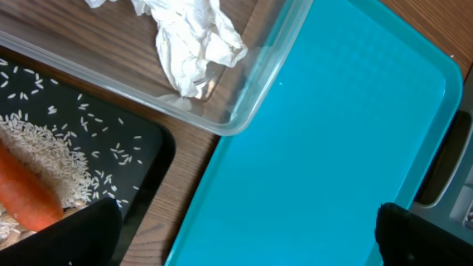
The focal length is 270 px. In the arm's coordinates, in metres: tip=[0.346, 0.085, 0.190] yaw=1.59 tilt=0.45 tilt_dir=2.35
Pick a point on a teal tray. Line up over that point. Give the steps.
Teal tray: at (330, 155)
Spot straight below the gripper: (186, 122)
Error right in the picture: about 0.179 m
Error up in the picture: about -0.051 m
Picture right, in the arm's axes = (cos(yaw), sin(yaw)) = (cos(1.59), sin(1.59)) = (-0.019, 1.000)
Picture up, in the arm's axes = (-sin(yaw), cos(yaw)) = (-1.000, -0.019)
Move = error right * picture right + error up * picture up = 0.179 * (-0.019, 1.000) + (-0.051) * (-1.000, -0.019) = (0.048, 0.180) m
New position = tip + move = (0.346, 0.085) + (0.048, 0.180) = (0.394, 0.265) m
Distance to move = sqrt(0.048^2 + 0.180^2) = 0.186 m
Lined up before the move (within 0.02 m)? 0.186 >= 0.02, so no
